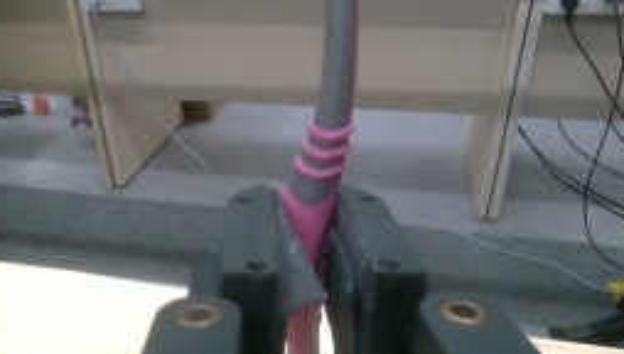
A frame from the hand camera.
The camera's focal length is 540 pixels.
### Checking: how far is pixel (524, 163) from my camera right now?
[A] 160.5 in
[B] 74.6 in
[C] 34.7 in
[B] 74.6 in

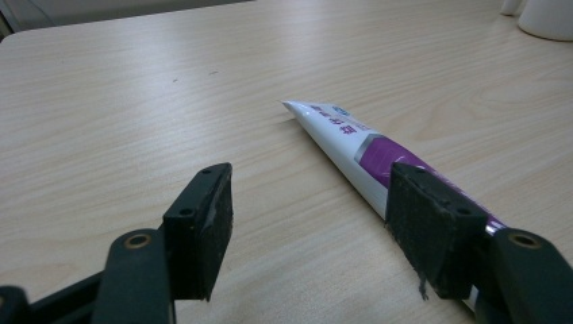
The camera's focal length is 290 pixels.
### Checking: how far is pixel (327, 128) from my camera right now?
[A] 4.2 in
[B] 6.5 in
[B] 6.5 in

